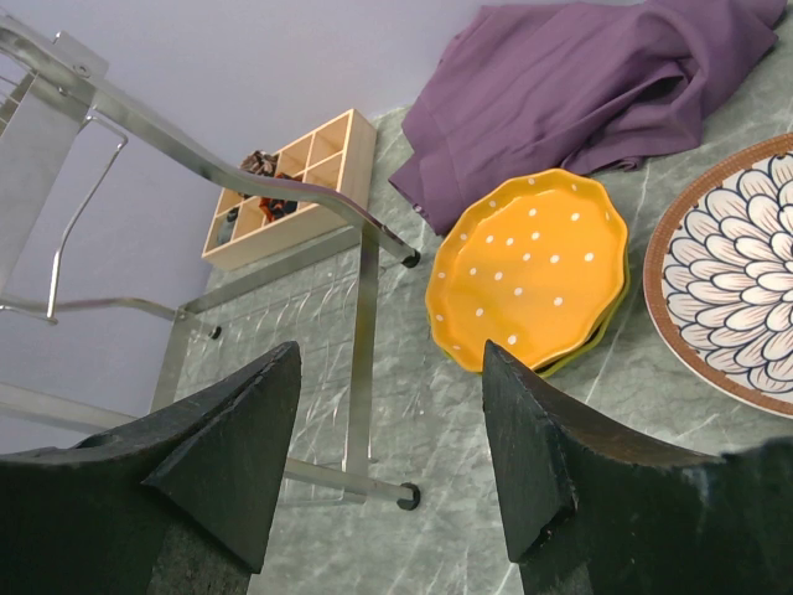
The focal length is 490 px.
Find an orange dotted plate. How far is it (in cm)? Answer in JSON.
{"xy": [527, 269], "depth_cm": 43.6}
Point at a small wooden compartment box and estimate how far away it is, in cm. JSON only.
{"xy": [331, 158], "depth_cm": 67.6}
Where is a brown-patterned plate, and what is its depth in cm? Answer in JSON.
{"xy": [720, 253], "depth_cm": 35.0}
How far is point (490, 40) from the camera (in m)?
0.563
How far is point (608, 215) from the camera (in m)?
0.391
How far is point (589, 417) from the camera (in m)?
0.089
